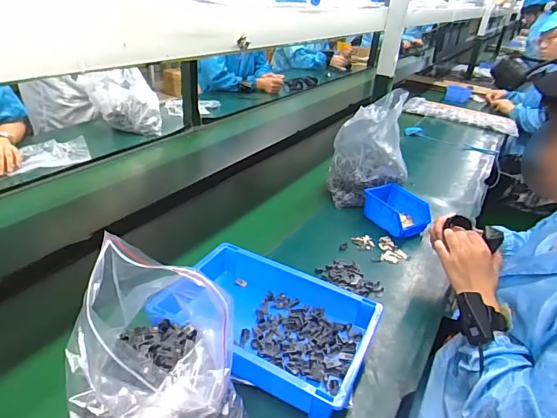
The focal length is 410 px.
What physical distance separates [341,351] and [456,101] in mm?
2152

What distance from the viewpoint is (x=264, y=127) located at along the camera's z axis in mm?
1804

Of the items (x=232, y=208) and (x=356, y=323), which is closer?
(x=356, y=323)

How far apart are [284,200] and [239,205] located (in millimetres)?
582

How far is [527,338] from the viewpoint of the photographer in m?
0.545

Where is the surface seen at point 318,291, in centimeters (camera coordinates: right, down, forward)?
(7.2, 14.9, 73.1)

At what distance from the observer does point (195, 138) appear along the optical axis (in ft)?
5.089

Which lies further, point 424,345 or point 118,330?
point 424,345

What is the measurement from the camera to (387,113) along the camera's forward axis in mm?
1071

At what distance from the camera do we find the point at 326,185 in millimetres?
1155

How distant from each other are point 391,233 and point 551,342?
0.480 meters

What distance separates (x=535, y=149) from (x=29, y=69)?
2.360 ft

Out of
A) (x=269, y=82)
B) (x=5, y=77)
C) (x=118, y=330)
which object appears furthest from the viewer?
(x=269, y=82)

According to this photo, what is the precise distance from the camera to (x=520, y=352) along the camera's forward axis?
0.555 meters

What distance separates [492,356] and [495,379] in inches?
1.24

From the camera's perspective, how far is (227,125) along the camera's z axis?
1660mm

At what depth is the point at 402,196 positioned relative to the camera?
1066 mm

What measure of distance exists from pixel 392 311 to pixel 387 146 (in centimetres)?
52.7

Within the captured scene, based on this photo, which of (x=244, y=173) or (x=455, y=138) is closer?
(x=244, y=173)

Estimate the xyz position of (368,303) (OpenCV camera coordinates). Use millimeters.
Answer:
(146, 154, 658)

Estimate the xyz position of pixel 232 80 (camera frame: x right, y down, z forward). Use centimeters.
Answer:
(-24.6, -69.3, 221.7)

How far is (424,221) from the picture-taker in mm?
998

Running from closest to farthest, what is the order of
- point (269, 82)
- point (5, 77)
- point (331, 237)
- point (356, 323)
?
point (5, 77)
point (356, 323)
point (331, 237)
point (269, 82)
